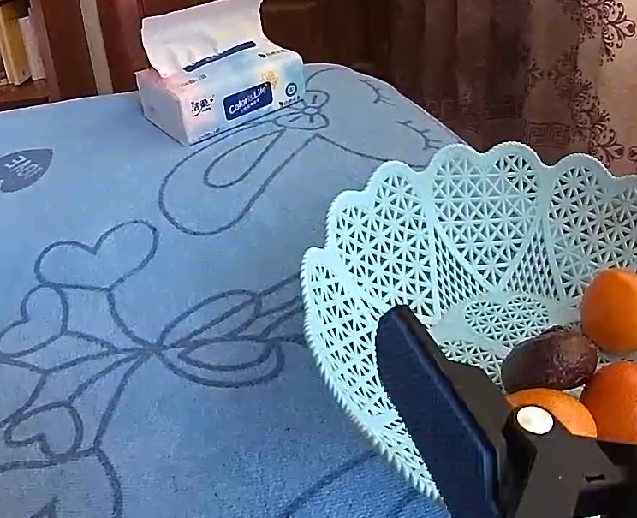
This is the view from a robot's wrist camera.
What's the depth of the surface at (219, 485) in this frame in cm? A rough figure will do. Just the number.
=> 19
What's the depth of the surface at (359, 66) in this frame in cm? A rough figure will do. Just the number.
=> 135
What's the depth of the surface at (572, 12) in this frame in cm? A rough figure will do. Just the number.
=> 79
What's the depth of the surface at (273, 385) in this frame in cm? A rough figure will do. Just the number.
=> 23
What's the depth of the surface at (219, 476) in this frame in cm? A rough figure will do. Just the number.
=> 19
